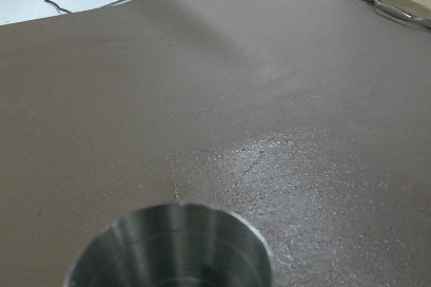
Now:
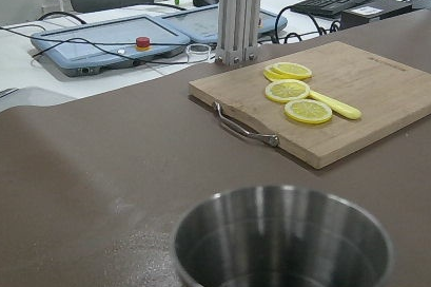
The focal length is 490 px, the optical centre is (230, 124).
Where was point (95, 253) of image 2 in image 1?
[259, 105]
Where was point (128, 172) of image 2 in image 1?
[282, 45]
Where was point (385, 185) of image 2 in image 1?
out of view
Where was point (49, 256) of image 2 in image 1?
[214, 104]
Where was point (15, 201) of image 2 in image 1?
[175, 60]
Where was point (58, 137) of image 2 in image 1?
[209, 14]
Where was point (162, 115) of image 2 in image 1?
[311, 1]
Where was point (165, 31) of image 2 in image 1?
out of view
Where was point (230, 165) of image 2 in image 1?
[391, 44]
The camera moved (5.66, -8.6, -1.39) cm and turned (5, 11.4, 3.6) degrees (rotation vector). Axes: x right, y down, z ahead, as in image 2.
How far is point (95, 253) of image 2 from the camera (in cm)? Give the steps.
In image 1: (259, 105)
Lens distortion: small
Without the rotation = (259, 105) rotated by (-5, -11.4, -3.6) degrees = (161, 149)
Shift in y = 149 - 253 = -104 px
Pixels from centre = 149 - 124 = 25 px
Depth = (focal length * move down - pixels from centre * move ahead) / shift = (490 * (-8.6) - 25 * (-1.39)) / (-104) = (-4214 - (-34.75)) / (-104) = -4179.25 / (-104) = 40.2 cm
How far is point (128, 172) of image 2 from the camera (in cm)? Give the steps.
In image 1: (282, 45)
Lens distortion: small
Without the rotation = (282, 45) rotated by (-5, -11.4, -3.6) degrees = (180, 88)
Shift in y = 88 - 172 = -84 px
Pixels from centre = 88 - 124 = -36 px
Depth = (focal length * move down - pixels from centre * move ahead) / shift = (490 * (-8.6) - (-36) * (-1.39)) / (-84) = (-4214 - 50.04) / (-84) = -4264.04 / (-84) = 50.8 cm
